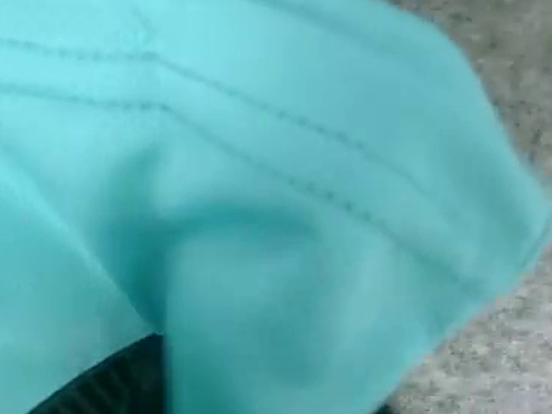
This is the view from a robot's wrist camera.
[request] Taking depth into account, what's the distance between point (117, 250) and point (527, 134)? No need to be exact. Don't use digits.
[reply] four inches
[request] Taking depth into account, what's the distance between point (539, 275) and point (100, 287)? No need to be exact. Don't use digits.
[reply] four inches
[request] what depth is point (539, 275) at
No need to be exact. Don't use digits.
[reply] seven inches
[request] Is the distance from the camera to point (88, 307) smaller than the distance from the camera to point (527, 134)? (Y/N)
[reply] Y
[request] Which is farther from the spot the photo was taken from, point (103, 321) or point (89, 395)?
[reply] point (103, 321)
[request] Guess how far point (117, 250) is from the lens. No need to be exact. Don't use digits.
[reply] five inches
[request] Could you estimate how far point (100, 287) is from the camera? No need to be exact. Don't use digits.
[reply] five inches
